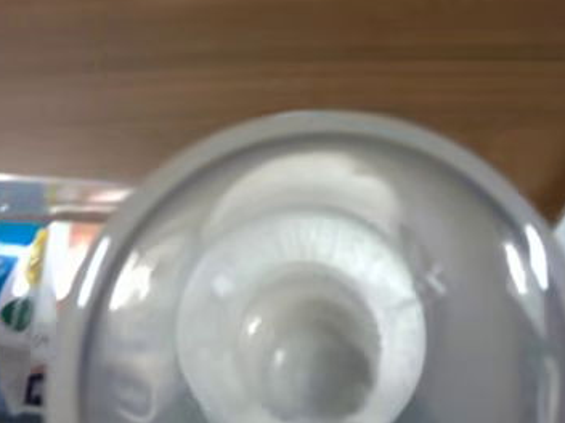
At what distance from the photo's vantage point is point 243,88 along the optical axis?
0.370 metres

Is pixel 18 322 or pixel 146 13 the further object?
pixel 146 13

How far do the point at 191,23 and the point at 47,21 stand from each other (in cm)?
11.8

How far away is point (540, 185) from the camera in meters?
0.320

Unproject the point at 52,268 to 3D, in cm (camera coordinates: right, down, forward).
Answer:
(-13.1, 3.2, 30.5)

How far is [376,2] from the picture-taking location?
0.373 meters

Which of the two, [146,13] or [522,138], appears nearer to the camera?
[522,138]

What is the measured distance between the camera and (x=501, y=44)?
0.349m

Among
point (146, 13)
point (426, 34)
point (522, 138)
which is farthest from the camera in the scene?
point (146, 13)

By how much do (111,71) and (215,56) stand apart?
80 millimetres

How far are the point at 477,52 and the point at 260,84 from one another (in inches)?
5.99

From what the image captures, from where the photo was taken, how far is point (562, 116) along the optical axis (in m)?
0.329

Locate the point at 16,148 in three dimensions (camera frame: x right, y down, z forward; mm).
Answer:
(-192, -46, 385)

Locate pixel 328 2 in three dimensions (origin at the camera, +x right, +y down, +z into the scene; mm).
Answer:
(34, -155, 379)

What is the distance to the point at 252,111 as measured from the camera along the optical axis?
0.364 m

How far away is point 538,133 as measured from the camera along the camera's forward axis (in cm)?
32.8

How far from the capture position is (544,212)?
314 mm

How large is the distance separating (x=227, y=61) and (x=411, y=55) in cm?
13.2

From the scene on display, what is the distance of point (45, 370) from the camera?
0.293m

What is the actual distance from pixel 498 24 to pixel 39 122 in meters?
0.337

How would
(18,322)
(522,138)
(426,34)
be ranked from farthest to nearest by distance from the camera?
(426,34), (522,138), (18,322)

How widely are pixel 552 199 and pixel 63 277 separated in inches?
11.69

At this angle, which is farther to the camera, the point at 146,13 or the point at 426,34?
the point at 146,13
